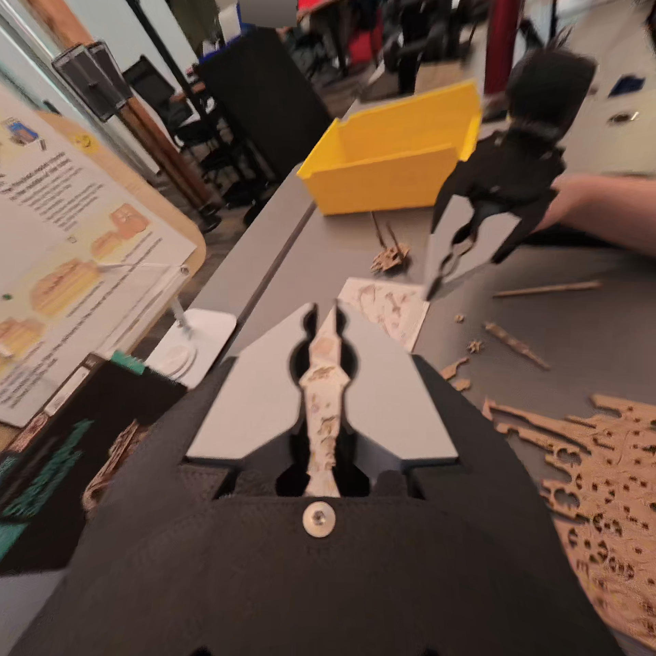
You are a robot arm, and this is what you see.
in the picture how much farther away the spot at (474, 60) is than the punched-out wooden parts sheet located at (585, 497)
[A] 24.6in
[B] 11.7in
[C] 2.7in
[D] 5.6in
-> A
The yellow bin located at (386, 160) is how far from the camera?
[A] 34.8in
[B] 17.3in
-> B
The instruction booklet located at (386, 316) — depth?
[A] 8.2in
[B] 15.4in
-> B
